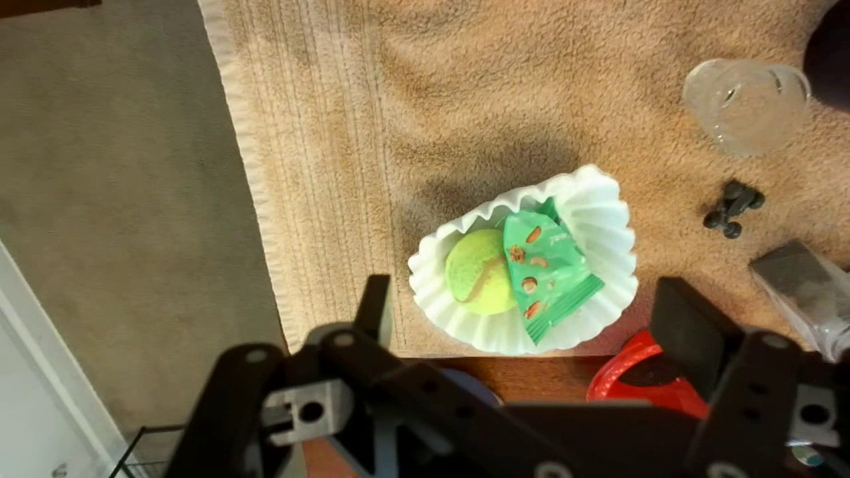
> Would the claim that the white plate at (x=592, y=208) is smaller than the green packet at (x=553, y=281) be incorrect for the real objects?
yes
> To back away from the white plate at (x=592, y=208), should the gripper move toward the left or right side of the image?
left
